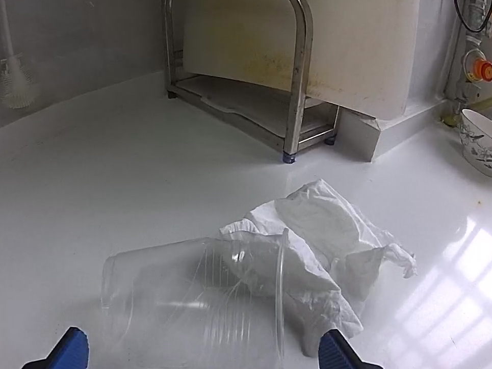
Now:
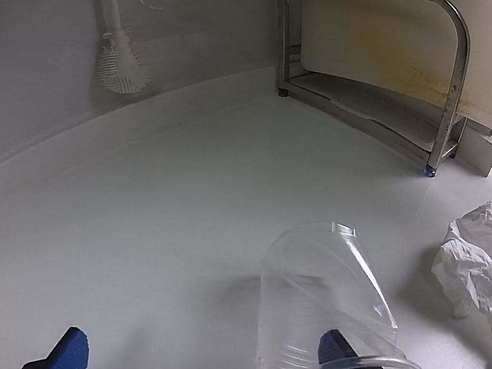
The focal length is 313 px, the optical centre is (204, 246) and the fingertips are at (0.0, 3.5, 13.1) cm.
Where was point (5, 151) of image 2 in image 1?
out of view
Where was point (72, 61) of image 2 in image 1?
out of view
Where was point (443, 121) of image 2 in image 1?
[291, 104]
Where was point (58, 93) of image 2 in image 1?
out of view
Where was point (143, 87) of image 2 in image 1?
[32, 102]
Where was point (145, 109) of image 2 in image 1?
[40, 118]
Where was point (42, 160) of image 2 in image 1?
out of view
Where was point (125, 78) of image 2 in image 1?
[17, 95]
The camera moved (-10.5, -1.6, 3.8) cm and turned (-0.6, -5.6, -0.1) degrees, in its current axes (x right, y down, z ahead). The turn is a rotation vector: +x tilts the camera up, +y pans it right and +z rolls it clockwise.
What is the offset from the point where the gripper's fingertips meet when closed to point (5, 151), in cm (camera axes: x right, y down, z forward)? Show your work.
Same point in image 1: out of view, so can't triangulate
Depth by eye ≈ 23.8 cm
Right of the camera ≈ -18.5 cm
Down from the camera ≈ -8.9 cm
Offset = (right, down, depth) - fingertips = (-18.5, -8.9, 23.8) - (0.0, 3.5, 13.1) = (-18.5, -12.4, 10.7) cm
Between the fingers? no
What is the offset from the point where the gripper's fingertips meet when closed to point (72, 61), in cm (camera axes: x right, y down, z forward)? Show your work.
Same point in image 1: out of view, so can't triangulate
Depth by eye ≈ 22.5 cm
Right of the camera ≈ -11.7 cm
Down from the camera ≈ -16.4 cm
Offset = (right, down, depth) - fingertips = (-11.7, -16.4, 22.5) - (0.0, 3.5, 13.1) = (-11.7, -19.9, 9.4) cm
Between the fingers? no
